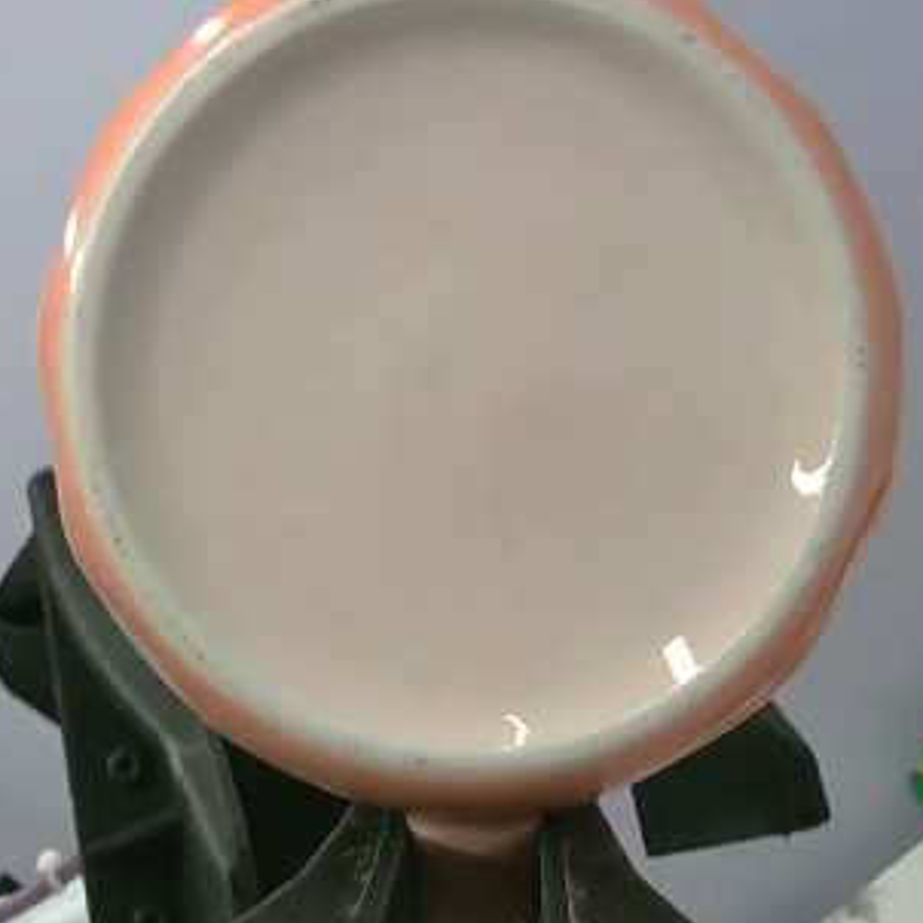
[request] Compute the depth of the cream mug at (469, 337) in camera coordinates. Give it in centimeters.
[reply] 9.9 centimeters
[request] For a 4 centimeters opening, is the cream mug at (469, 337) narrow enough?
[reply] nope
